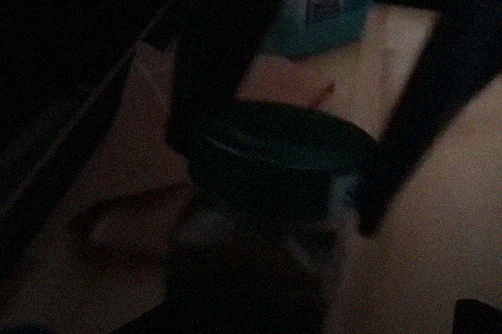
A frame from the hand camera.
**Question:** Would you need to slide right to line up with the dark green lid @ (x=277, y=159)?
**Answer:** No

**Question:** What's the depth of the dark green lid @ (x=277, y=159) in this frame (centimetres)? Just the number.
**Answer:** 10

